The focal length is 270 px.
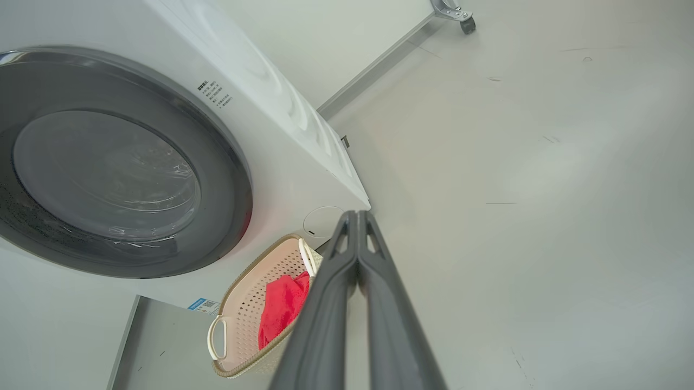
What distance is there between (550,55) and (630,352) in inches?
24.80

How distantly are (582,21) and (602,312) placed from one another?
2.223 ft

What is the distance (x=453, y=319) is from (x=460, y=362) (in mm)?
61

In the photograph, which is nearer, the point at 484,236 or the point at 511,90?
the point at 484,236

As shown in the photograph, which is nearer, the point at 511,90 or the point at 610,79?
the point at 610,79

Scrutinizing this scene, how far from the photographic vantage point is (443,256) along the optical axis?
50.6 centimetres

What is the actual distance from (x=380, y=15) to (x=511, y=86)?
494mm

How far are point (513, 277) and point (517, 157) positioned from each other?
0.245 metres

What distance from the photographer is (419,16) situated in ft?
2.922

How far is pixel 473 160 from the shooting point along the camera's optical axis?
0.591 metres

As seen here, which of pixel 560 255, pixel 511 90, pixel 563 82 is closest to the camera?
pixel 560 255

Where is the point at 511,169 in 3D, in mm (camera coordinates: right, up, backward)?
(323, 46, -519)

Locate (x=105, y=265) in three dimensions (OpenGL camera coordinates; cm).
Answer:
(-42.8, -13.0, -46.2)

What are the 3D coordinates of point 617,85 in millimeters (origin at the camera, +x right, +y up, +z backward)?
(505, 200, -470)

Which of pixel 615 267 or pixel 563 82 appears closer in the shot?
pixel 615 267

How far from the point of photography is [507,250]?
437 millimetres

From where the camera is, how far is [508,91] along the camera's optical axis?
0.640 meters

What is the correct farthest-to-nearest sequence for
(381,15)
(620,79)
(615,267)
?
1. (381,15)
2. (620,79)
3. (615,267)

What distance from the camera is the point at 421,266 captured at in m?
0.522

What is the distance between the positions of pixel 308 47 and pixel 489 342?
37.53 inches

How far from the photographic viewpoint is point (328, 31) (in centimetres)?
88.6

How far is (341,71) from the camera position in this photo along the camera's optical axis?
974mm

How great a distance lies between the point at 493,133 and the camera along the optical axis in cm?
59.9
